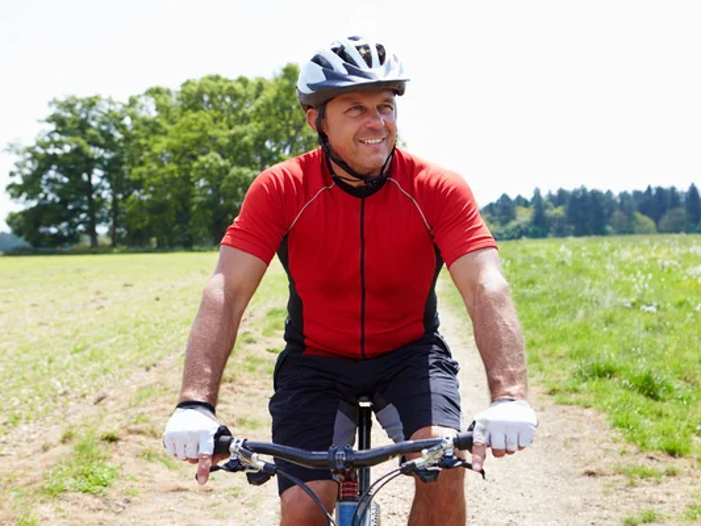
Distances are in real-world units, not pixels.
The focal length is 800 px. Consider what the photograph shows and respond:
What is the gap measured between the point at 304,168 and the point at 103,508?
129 inches

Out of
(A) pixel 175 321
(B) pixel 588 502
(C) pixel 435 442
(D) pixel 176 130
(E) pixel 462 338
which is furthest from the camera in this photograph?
(D) pixel 176 130

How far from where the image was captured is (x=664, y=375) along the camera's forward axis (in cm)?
914

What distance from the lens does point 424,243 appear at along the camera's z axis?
12.4 feet

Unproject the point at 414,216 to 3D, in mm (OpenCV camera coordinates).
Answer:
(304, -221, 3772)

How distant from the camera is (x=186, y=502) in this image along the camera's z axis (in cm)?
610

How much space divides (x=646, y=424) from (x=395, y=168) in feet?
16.2

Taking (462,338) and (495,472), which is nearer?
(495,472)

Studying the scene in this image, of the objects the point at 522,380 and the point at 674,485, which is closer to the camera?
the point at 522,380

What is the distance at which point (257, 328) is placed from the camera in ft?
48.4

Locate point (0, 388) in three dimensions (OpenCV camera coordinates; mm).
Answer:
(-4647, 1668, 10606)

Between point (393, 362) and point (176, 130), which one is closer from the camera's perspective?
point (393, 362)

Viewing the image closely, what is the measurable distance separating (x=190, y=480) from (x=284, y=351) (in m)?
3.14

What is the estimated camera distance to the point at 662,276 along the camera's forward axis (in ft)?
61.7

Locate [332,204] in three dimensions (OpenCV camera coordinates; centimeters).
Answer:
(-9, -28, 384)

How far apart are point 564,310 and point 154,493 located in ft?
32.2

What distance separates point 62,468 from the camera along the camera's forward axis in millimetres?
6217

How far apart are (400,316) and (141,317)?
1513 centimetres

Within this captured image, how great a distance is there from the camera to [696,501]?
5.80m

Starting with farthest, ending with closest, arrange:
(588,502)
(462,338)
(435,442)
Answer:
(462,338)
(588,502)
(435,442)

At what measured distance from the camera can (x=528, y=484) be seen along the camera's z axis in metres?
6.56

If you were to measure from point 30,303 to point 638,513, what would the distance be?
20504 millimetres

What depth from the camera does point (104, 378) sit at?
11.1m
